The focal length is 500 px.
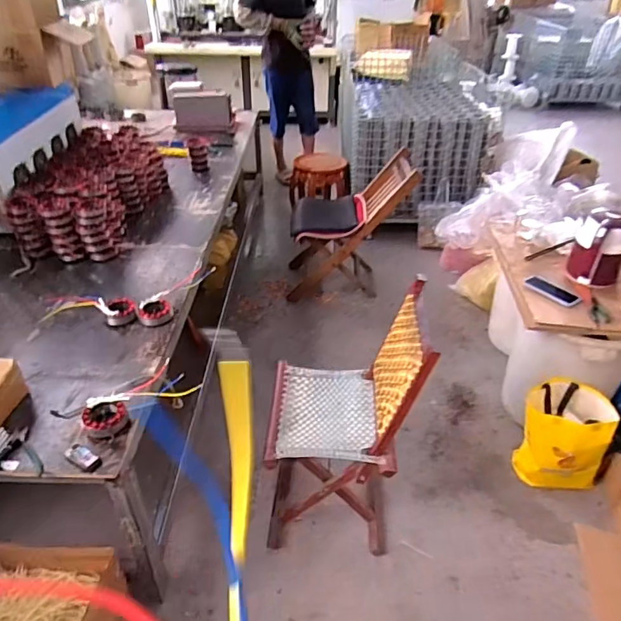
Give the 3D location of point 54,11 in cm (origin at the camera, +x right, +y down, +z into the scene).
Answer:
(-84.4, -98.6, 163.8)

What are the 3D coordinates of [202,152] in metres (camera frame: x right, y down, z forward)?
(-0.487, -0.712, 2.236)

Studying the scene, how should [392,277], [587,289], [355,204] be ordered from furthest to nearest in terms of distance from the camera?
[392,277]
[355,204]
[587,289]

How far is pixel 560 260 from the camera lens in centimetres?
166.3

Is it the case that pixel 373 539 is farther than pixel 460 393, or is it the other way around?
pixel 460 393

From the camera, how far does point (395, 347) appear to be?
1.204m

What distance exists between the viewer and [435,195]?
2.736m

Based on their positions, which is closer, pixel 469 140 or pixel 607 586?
pixel 607 586

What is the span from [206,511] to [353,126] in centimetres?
209.0

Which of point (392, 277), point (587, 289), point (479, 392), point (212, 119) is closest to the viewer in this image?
point (587, 289)

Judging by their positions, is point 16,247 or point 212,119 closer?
point 16,247

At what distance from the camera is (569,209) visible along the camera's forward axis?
90.60 inches

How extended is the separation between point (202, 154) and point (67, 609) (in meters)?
1.786

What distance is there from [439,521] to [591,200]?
166.8 centimetres

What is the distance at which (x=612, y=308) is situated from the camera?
4.895 feet

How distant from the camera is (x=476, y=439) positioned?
173.0 centimetres

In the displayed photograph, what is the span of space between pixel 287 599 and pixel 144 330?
787mm

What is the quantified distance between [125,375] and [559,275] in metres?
1.359

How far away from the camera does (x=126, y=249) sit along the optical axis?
5.287 ft

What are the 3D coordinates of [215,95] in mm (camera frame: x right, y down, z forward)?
(-495, -1121, 2593)

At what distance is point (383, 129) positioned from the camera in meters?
2.545

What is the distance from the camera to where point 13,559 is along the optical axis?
116.2cm

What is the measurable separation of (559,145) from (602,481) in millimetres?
1722
